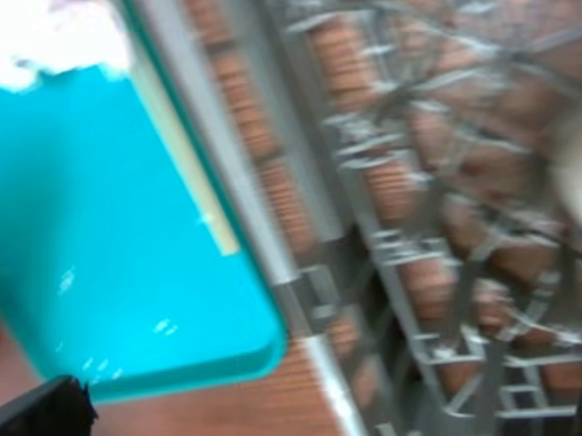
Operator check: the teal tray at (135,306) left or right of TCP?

The teal tray at (135,306)? left.

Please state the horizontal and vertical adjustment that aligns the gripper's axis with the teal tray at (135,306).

Move the gripper 6.5 inches left and 6.9 inches down.

